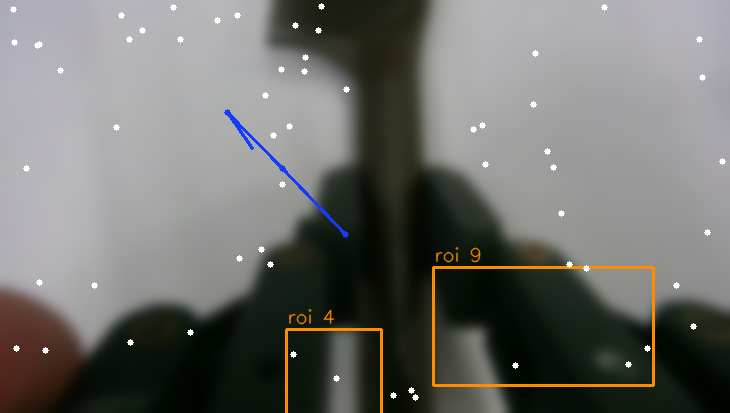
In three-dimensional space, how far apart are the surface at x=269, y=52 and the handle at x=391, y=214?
Straight line: 6.9 centimetres.
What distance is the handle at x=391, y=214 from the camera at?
Looks like 8.9 centimetres.
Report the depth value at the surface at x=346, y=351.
9.8 centimetres.
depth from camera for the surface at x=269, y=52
About 11.8 centimetres.
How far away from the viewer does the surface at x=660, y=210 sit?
The depth is 11.3 centimetres.
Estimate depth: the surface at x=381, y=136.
That's 9.3 centimetres.
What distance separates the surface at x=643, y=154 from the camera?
11.5 centimetres or so.
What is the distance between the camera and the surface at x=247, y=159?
About 11.3 centimetres from the camera.
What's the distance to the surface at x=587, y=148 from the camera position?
I'd say 11.5 centimetres.
